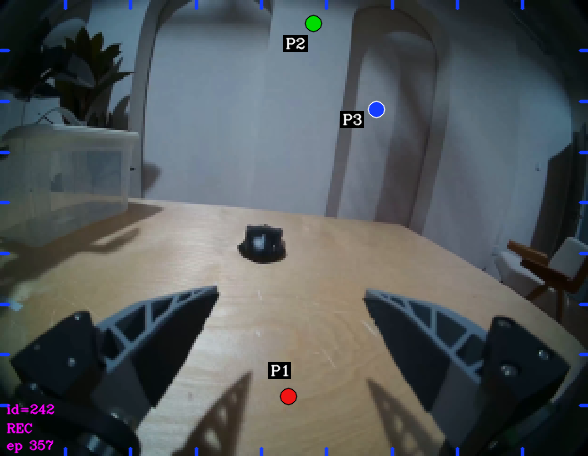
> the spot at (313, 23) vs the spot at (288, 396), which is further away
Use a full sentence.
Of the spot at (313, 23) and the spot at (288, 396), the one farther from the camera is the spot at (313, 23).
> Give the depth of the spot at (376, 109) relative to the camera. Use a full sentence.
Seen from the camera, the spot at (376, 109) lies at a depth of 156.4 centimetres.
